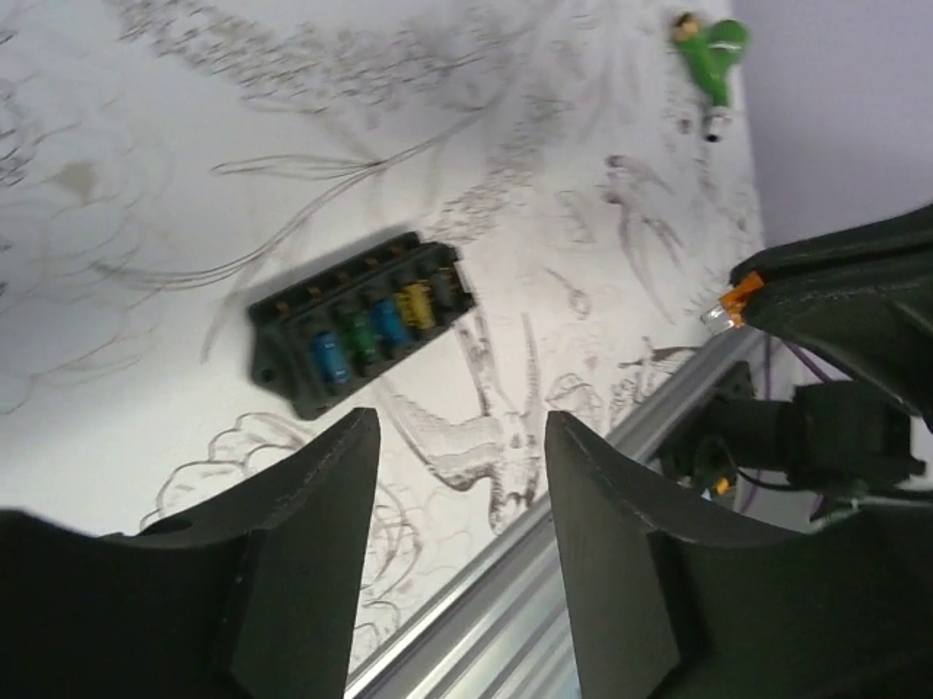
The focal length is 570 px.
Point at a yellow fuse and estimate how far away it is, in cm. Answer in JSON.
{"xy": [419, 302], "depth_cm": 24.0}
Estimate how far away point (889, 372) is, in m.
0.171
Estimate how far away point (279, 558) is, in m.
0.070
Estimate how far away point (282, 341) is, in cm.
21.5
